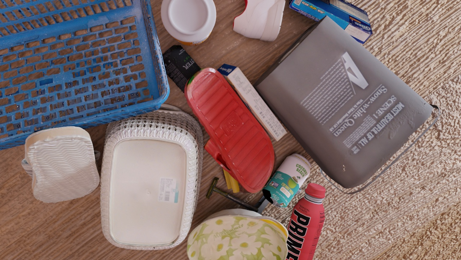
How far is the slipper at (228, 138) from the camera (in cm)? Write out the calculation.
Edge pixels: (189, 80), (267, 181)
True size across the line of sight ≈ 22.4 cm
Apparent size = √((267 − 189)² + (181 − 80)²) = 128 px
Focal length ≈ 330 px
Distance = focal length × true size ÷ apparent size = 330 × 22.4 ÷ 128 = 57.7 cm
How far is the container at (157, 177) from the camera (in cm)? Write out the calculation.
Edge pixels: (163, 104), (162, 249)
True size across the line of sight ≈ 25.5 cm
Apparent size = √((163 − 162)² + (249 − 104)²) = 145 px
Distance = focal length × true size ÷ apparent size = 330 × 25.5 ÷ 145 = 58.0 cm
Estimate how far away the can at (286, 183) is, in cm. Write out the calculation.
Edge pixels: (305, 157), (271, 203)
True size across the line of sight ≈ 10.9 cm
Apparent size = √((305 − 271)² + (203 − 157)²) = 57 px
Distance = focal length × true size ÷ apparent size = 330 × 10.9 ÷ 57 = 63.1 cm
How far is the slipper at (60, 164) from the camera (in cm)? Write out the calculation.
Edge pixels: (21, 164), (96, 164)
True size across the line of sight ≈ 11.9 cm
Apparent size = 96 − 21 = 75 px
Distance = focal length × true size ÷ apparent size = 330 × 11.9 ÷ 75 = 52.4 cm
